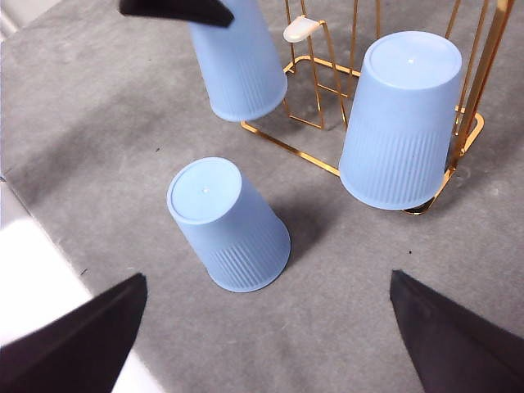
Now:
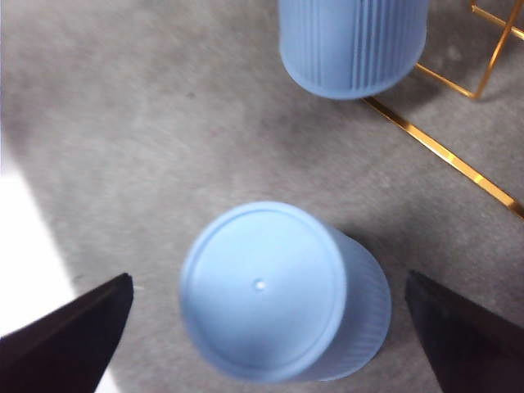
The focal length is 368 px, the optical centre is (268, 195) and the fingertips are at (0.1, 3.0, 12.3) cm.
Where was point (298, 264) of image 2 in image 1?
[222, 179]
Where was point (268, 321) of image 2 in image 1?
[208, 202]
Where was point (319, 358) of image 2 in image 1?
[230, 210]
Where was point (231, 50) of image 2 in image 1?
[182, 121]
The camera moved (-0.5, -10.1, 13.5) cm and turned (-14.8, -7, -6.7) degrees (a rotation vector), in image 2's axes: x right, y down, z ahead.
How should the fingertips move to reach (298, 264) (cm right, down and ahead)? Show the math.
Match in image 1: (222, 179)
Lens distortion: small
Corrected for the turn = (222, 179) rotated by (14.8, 7, 6.7) degrees = (274, 78)
Parallax in y = 78 - 264 = -186 px
Pixels from centre = 78 - 195 = -117 px
Depth = (focal length * move down - pixels from centre * move ahead) / parallax = (368 * (-10.1) - (-117) * 13.5) / (-186) = (-3716.8 - (-1579.5)) / (-186) = -2137.3 / (-186) = 11.5 cm
Right of the camera = (x - centre x) * depth / focal length = (298 - 268) * 11.5 / 368 = 0.9 cm
Down from the camera = (y - centre y) * depth / focal length = (264 - 195) * 11.5 / 368 = 2.2 cm
From the fingertips = (right, down, depth) - fingertips = (0.9, 2.2, 11.5) - (0.1, 3.0, 12.3) = (0.8, -0.8, -0.8) cm
Between the fingers? maybe
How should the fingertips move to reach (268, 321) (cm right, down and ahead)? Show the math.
Match in image 1: (208, 202)
Lens distortion: small
Corrected for the turn = (208, 202) rotated by (14.8, 7, 6.7) degrees = (258, 101)
Parallax in y = 101 - 321 = -220 px
Pixels from centre = 101 - 195 = -94 px
Depth = (focal length * move down - pixels from centre * move ahead) / parallax = (368 * (-10.1) - (-94) * 13.5) / (-220) = (-3716.8 - (-1269)) / (-220) = -2447.8 / (-220) = 11.1 cm
Right of the camera = (x - centre x) * depth / focal length = (268 - 268) * 11.1 / 368 = 0.0 cm
Down from the camera = (y - centre y) * depth / focal length = (321 - 195) * 11.1 / 368 = 3.8 cm
From the fingertips = (right, down, depth) - fingertips = (0.0, 3.8, 11.1) - (0.1, 3.0, 12.3) = (-0.1, 0.8, -1.2) cm
Between the fingers? yes
